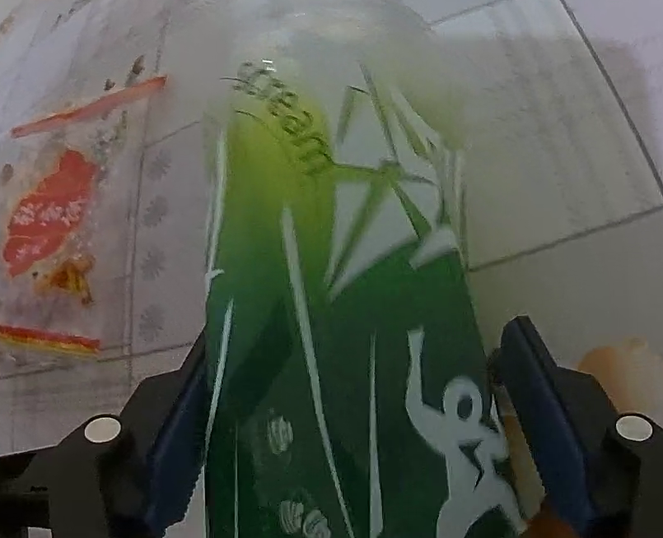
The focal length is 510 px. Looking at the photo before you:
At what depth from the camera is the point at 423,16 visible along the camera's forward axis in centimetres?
19.1

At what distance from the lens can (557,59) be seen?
15.9 cm

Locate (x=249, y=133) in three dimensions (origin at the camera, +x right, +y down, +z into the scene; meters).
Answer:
(-0.018, -0.028, 0.107)

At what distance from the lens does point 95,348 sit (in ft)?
0.700

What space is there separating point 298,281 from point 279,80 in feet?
0.150

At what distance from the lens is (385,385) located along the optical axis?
0.087 metres

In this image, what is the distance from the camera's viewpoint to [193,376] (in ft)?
0.320

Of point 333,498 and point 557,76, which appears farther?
point 557,76

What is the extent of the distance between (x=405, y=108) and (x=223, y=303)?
55 mm

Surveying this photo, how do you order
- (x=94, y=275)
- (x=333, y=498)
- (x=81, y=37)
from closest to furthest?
(x=333, y=498)
(x=94, y=275)
(x=81, y=37)

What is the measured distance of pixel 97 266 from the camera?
9.07 inches

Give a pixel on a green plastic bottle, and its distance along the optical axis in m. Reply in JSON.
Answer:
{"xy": [352, 322], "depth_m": 0.091}

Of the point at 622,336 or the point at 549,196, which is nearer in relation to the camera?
the point at 622,336

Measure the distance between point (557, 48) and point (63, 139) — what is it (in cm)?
28.1

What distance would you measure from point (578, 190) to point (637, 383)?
6.2 centimetres

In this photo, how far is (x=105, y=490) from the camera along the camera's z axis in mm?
69

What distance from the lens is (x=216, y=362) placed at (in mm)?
96

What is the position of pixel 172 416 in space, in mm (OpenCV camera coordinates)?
(-28, 27, 86)
